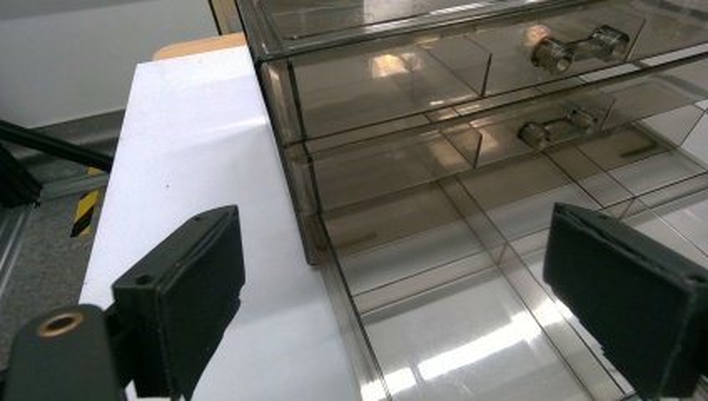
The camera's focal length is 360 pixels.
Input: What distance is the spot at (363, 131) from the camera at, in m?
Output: The spot at (363, 131) sits about 0.14 metres away.
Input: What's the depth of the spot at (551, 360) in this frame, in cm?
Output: Somewhere near 14 centimetres.
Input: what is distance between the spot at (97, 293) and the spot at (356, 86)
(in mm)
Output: ~160 millimetres
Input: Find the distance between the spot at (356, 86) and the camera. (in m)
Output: About 0.12 metres.
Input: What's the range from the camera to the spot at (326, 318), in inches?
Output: Maybe 6 inches.
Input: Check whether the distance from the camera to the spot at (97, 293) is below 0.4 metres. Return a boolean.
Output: true
